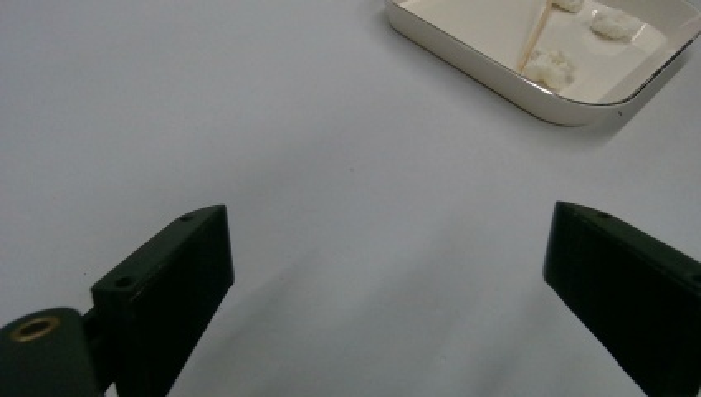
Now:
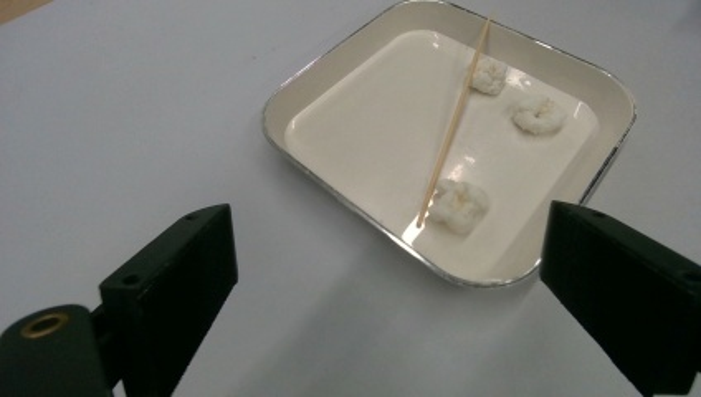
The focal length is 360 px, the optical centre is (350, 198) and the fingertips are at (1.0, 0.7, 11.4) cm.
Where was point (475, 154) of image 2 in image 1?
[559, 45]
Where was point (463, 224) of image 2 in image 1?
[560, 75]
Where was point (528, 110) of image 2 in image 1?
[608, 16]
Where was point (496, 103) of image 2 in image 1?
[576, 18]
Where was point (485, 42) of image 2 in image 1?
out of view
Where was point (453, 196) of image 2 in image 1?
[548, 57]
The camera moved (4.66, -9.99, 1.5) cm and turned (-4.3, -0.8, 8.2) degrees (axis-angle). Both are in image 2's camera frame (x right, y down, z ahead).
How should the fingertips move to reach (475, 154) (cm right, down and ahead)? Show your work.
In image 1: (559, 45)
Lens distortion: small
Corrected for the turn = (559, 45) rotated by (4.3, 0.8, -8.2) degrees = (547, -20)
Parallax in y = -20 − 154 = -174 px
Pixels from centre = -20 − 198 = -218 px
Depth = (focal length × move down − pixels from centre × move ahead) / parallax = (360 × (-9.99) − (-218) × 1.5) / (-174) = (-3596.4 − (-327)) / (-174) = -3269.4 / (-174) = 18.8 cm
Right of the camera = (x − centre x) × depth / focal length = (475 − 350) × 18.8 / 360 = 6.5 cm
Down from the camera = (y − centre y) × depth / focal length = (154 − 198) × 18.8 / 360 = -2.3 cm
Offset = (right, down, depth) − fingertips = (6.5, -2.3, 18.8) − (1.0, 0.7, 11.4) = (5.5, -3.0, 7.4) cm
Between the fingers? no
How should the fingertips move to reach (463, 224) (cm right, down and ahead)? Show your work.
In image 1: (560, 75)
Lens distortion: small
Corrected for the turn = (560, 75) rotated by (4.3, 0.8, -8.2) degrees = (551, 12)
Parallax in y = 12 − 224 = -212 px
Pixels from centre = 12 − 198 = -186 px
Depth = (focal length × move down − pixels from centre × move ahead) / parallax = (360 × (-9.99) − (-186) × 1.5) / (-212) = (-3596.4 − (-279)) / (-212) = -3317.4 / (-212) = 15.6 cm
Right of the camera = (x − centre x) × depth / focal length = (463 − 350) × 15.6 / 360 = 4.9 cm
Down from the camera = (y − centre y) × depth / focal length = (224 − 198) × 15.6 / 360 = 1.1 cm
Offset = (right, down, depth) − fingertips = (4.9, 1.1, 15.6) − (1.0, 0.7, 11.4) = (3.9, 0.4, 4.2) cm
Between the fingers? no
